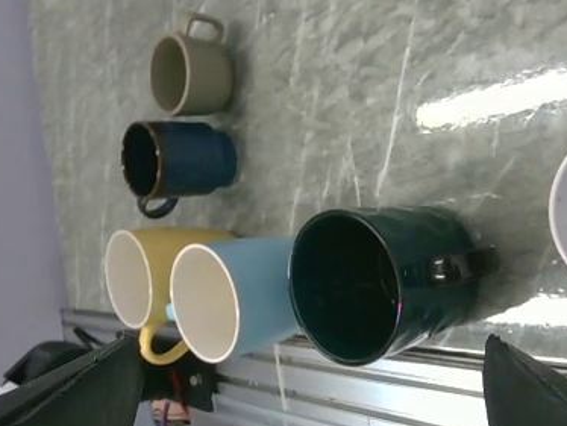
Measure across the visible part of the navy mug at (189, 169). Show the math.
Physical size ≈ 9.5 cm
Edge pixels: (123, 169), (235, 169)
Apparent size = 235 − 123 = 112 px
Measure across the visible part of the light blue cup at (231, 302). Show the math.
Physical size ≈ 7.5 cm
Edge pixels: (227, 242), (235, 355)
Apparent size = √((235 − 227)² + (355 − 242)²) = 113 px
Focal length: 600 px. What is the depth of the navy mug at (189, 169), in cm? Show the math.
Depth = focal length × physical size / apparent size = 600 × 9.5 / 112 = 50.9 cm
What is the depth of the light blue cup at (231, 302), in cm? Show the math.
Depth = focal length × physical size / apparent size = 600 × 7.5 / 113 = 39.8 cm
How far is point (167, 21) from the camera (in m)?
0.569
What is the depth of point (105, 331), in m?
0.777
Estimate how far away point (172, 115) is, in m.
0.495
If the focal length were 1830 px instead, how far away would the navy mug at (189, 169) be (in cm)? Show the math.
Depth = focal length × physical size / apparent size = 1830 × 9.5 / 112 = 155.2 cm
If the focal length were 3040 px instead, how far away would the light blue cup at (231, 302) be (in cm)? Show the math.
Depth = focal length × physical size / apparent size = 3040 × 7.5 / 113 = 201.8 cm
